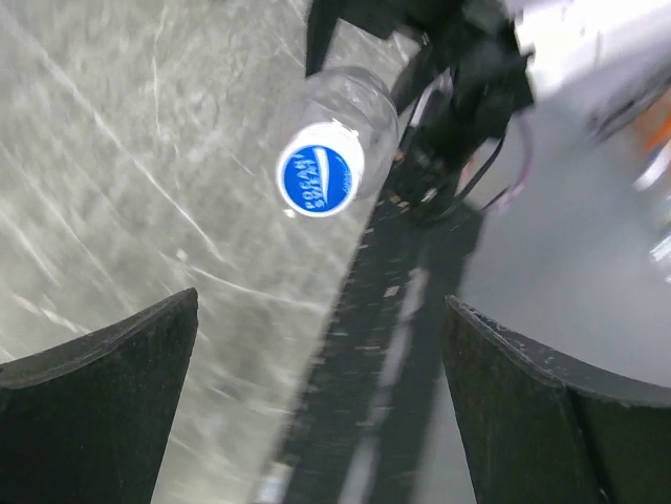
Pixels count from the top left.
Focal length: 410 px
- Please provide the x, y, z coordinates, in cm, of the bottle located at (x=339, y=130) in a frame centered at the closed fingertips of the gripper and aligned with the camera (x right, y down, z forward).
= [0.8, -6.1, -0.5]
